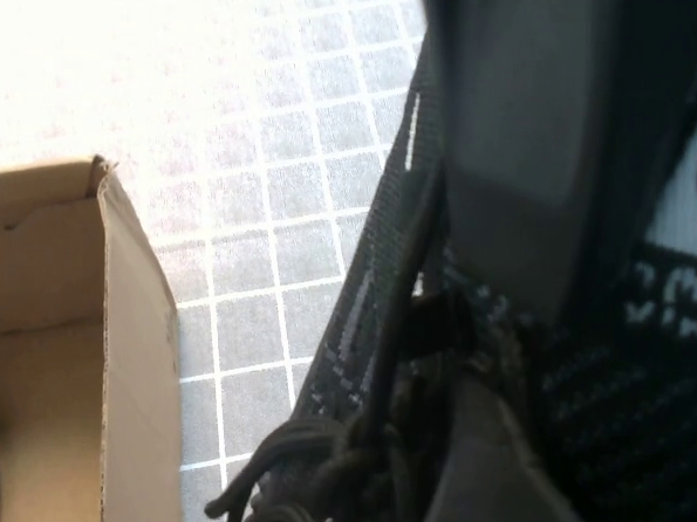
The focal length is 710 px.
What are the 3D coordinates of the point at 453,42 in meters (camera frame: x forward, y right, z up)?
(0.079, 0.012, 0.024)

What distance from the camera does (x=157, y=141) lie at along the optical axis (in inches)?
19.10

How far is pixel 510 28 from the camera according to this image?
71mm

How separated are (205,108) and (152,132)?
40mm

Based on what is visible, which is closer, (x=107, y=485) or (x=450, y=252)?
(x=450, y=252)

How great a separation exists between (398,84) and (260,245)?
0.16m

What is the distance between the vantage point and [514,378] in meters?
0.09

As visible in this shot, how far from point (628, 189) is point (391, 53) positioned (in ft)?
1.55

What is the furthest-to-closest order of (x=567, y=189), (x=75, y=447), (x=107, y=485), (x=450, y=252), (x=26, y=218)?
1. (x=75, y=447)
2. (x=26, y=218)
3. (x=107, y=485)
4. (x=450, y=252)
5. (x=567, y=189)

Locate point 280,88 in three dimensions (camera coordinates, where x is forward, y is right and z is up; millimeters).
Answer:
(505, -48, 122)

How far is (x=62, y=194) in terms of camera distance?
1.021 feet

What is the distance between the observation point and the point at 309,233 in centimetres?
43.5

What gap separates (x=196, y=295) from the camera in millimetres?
416

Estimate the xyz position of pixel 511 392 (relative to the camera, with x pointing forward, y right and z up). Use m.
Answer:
(0.087, 0.020, -0.016)

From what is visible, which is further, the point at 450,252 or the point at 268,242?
the point at 268,242

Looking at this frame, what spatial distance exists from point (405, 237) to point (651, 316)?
3.9cm

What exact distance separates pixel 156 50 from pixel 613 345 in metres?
0.52

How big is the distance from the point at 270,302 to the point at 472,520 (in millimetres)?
345

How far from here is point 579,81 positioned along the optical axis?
0.211ft

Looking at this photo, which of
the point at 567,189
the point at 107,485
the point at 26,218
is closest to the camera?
the point at 567,189

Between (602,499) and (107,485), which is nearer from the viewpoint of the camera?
(602,499)

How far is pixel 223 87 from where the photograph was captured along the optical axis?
0.51 metres

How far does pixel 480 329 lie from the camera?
0.293ft
